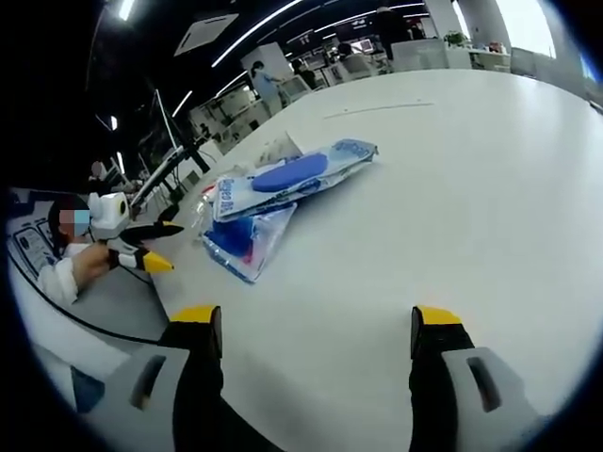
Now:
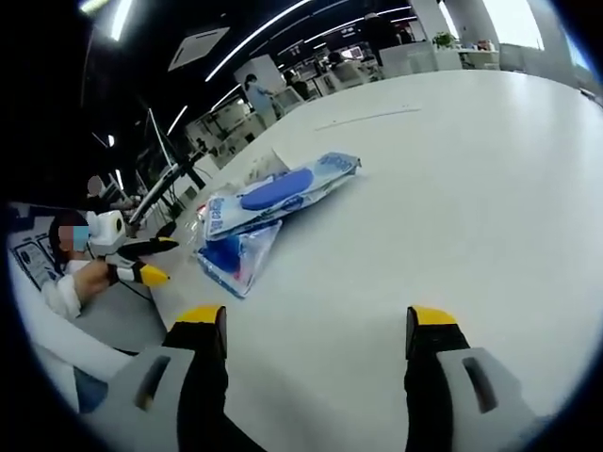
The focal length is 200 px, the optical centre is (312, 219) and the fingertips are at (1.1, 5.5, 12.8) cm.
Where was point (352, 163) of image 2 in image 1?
[369, 150]
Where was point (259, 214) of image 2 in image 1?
[274, 195]
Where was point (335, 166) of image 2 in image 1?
[352, 152]
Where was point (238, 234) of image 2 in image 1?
[251, 215]
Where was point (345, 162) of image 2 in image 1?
[362, 149]
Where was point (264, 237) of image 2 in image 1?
[278, 220]
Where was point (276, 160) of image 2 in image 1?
[289, 144]
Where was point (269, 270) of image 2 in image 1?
[282, 254]
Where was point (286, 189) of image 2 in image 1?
[300, 173]
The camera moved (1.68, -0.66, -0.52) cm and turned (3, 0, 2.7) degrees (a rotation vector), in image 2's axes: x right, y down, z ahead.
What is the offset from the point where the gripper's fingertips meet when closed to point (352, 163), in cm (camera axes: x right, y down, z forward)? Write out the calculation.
In image 1: (369, 150)
Lens distortion: too large to triangulate
Estimated depth: about 24.7 cm
Right of the camera: about 5.1 cm
Down from the camera: about -7.2 cm
Offset = (right, down, depth) - fingertips = (5.1, -7.2, 24.7) - (1.1, 5.5, 12.8) = (4.0, -12.7, 11.9) cm
Between the fingers? no
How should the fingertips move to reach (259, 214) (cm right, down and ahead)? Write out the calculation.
In image 1: (274, 195)
Lens distortion: too large to triangulate
Estimated depth: about 21.9 cm
Right of the camera = (x - centre x) * depth / focal length = (259 - 312) * 21.9 / 200 = -5.8 cm
Down from the camera = (y - centre y) * depth / focal length = (214 - 219) * 21.9 / 200 = -0.5 cm
Offset = (right, down, depth) - fingertips = (-5.8, -0.5, 21.9) - (1.1, 5.5, 12.8) = (-6.9, -6.0, 9.1) cm
Between the fingers? no
